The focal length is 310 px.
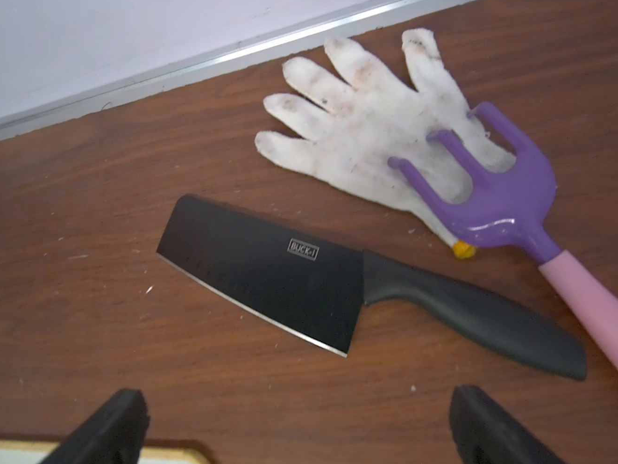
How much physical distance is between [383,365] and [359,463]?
54 mm

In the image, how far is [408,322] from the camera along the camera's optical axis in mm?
217

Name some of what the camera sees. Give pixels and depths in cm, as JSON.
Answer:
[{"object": "wood counter", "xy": [19, 323], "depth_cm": 27.5}]

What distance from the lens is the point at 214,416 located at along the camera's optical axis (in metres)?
0.22

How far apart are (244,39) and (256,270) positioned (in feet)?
0.75

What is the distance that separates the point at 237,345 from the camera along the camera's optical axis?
232mm

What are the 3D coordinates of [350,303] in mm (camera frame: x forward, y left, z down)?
(224, -28, 46)

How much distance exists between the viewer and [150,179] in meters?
0.30

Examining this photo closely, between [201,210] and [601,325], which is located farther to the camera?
[201,210]

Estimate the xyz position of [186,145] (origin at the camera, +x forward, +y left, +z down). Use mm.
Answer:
(301, 123, -81)

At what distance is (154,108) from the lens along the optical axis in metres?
0.33

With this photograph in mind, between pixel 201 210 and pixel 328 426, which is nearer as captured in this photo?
pixel 328 426

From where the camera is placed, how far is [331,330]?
221mm

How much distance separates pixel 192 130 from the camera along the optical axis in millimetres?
305

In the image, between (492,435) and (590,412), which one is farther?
(590,412)

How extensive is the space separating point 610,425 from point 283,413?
0.18m

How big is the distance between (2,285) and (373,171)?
1.219ft

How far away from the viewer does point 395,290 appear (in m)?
0.21
